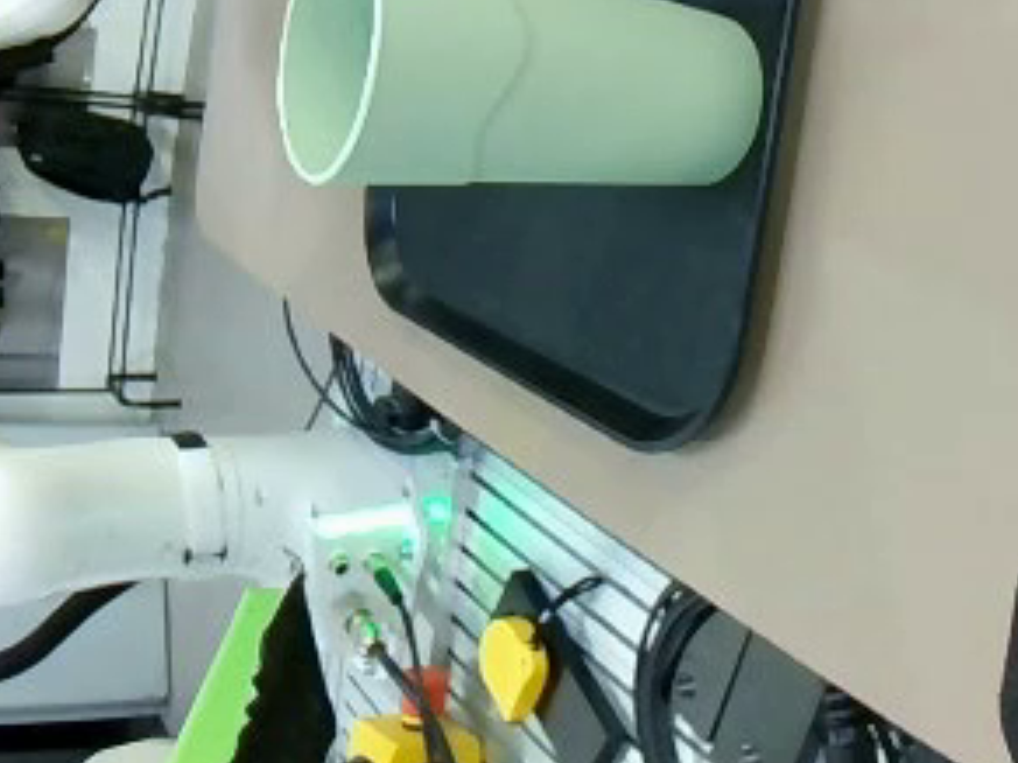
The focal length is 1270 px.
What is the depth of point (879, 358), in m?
0.413
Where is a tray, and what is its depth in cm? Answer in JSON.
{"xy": [606, 295], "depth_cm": 54.5}
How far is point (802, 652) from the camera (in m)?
0.436
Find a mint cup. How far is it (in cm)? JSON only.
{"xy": [442, 61], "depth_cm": 37.7}
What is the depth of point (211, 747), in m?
0.109
